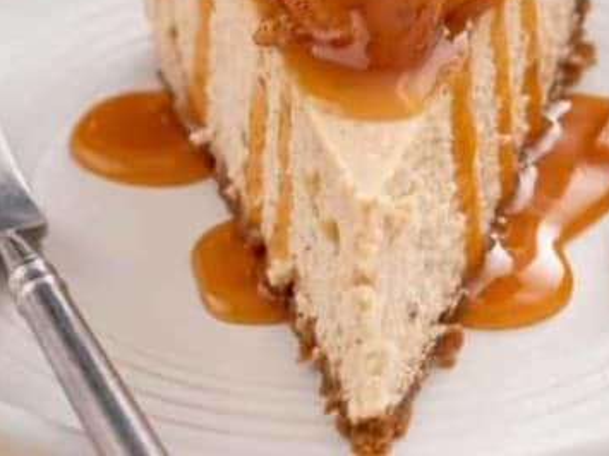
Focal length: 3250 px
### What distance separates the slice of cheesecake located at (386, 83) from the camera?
Maybe 506 millimetres.

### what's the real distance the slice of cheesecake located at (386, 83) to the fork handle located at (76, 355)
Just about 64 millimetres.

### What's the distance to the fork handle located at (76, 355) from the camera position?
I'd say 491 millimetres.

